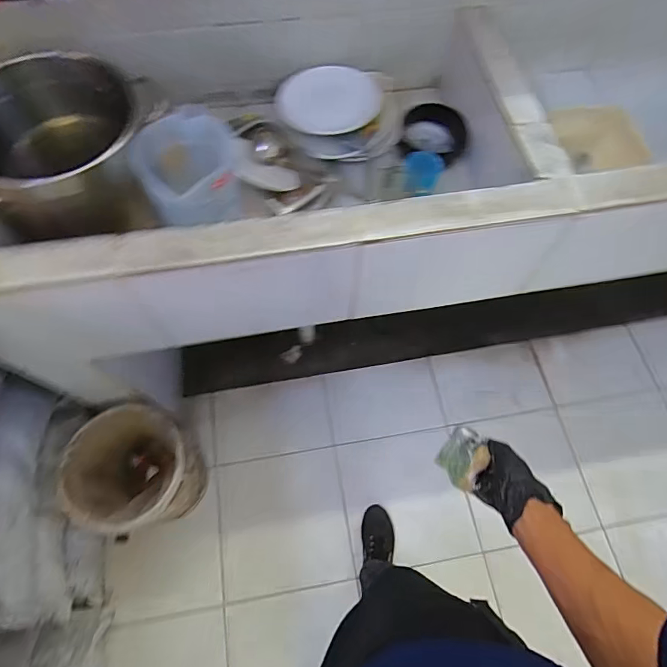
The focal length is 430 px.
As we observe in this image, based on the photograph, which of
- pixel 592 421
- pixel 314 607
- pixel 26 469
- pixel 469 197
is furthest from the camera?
pixel 592 421

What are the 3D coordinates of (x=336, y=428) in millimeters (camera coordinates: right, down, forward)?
(10, 348, 1576)

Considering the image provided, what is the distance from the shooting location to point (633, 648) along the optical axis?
0.36m

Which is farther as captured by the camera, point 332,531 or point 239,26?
point 332,531

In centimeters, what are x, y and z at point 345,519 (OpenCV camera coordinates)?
(3.9, 62.2, 144.4)

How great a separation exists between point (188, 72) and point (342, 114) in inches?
16.80

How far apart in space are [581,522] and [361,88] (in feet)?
5.16

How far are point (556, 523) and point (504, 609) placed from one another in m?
1.05

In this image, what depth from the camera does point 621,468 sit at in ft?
5.02

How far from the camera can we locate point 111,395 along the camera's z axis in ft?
3.55

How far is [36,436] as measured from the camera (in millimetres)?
1116

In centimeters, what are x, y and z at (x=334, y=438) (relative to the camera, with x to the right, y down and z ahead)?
(0.3, 38.2, 156.2)

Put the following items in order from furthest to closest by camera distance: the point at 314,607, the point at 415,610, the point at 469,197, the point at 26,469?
1. the point at 314,607
2. the point at 26,469
3. the point at 469,197
4. the point at 415,610

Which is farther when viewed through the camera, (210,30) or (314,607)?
(314,607)

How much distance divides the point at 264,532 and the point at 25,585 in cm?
66.3

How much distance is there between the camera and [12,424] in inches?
42.30

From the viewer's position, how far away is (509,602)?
4.249ft

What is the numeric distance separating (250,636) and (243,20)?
175.1 centimetres

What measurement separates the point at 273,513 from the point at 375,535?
352mm

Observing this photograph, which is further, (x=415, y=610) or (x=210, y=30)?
(x=210, y=30)

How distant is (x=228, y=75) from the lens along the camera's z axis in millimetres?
1145

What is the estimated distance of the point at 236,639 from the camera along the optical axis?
1336 mm

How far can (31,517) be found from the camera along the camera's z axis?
3.473ft
